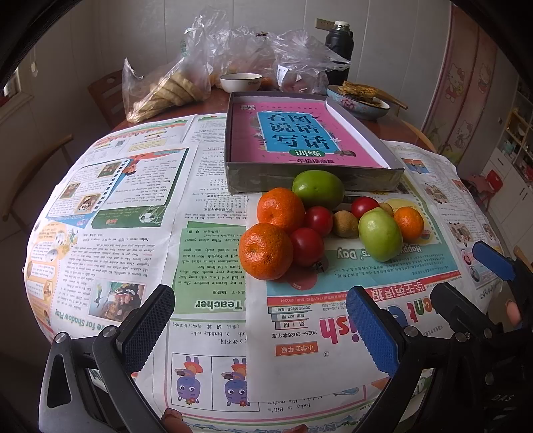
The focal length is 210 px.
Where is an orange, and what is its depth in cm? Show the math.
Location: (265, 247)
Opposite edges: (265, 223), (265, 280)
Apparent size = 280 - 223 = 57 px
True size ≈ 4.1 cm
Depth = focal length · true size / apparent size = 210 · 4.1 / 57 = 15.1 cm
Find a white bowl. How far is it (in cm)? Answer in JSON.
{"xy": [241, 82], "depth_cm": 41.5}
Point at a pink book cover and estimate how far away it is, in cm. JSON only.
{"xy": [296, 131], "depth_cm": 30.9}
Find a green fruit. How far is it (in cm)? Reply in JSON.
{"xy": [317, 187], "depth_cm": 18.2}
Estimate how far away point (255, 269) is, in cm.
14.2
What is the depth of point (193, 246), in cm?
17.8
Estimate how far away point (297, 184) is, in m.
0.188
